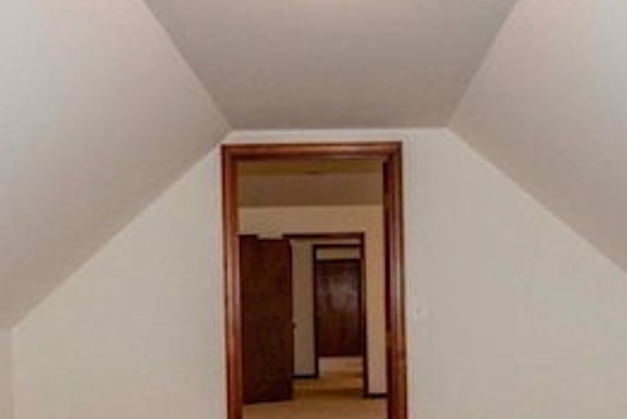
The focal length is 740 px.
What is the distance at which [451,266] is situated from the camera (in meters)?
3.43

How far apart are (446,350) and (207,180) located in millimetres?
1377

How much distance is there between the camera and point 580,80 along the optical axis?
7.11ft

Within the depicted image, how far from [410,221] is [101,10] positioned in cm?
185

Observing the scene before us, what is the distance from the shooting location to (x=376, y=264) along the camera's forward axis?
8.41 metres

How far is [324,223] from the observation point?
27.6 feet

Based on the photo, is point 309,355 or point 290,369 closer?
point 290,369

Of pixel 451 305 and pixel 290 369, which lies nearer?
pixel 451 305

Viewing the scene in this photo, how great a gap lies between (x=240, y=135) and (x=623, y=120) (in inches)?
73.4

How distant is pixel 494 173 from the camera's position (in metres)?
3.47

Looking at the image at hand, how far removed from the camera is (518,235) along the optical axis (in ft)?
11.3

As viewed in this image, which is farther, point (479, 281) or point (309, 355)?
point (309, 355)

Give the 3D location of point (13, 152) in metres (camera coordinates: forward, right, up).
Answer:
(2.13, -0.83, 0.15)

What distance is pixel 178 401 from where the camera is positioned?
11.3 feet

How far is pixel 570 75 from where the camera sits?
219 cm

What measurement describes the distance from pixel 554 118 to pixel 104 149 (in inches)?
60.6

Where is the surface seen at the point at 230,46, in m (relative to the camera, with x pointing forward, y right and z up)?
(2.46, -0.26, 0.50)

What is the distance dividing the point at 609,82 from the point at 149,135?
1633 millimetres

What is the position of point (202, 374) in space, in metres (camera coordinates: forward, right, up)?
(3.45, -0.52, -0.78)

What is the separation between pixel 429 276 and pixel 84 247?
1.56m

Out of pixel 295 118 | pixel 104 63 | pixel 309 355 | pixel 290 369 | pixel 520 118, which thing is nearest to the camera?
pixel 104 63

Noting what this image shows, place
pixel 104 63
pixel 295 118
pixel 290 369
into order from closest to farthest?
pixel 104 63 < pixel 295 118 < pixel 290 369

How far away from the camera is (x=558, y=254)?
3415 mm
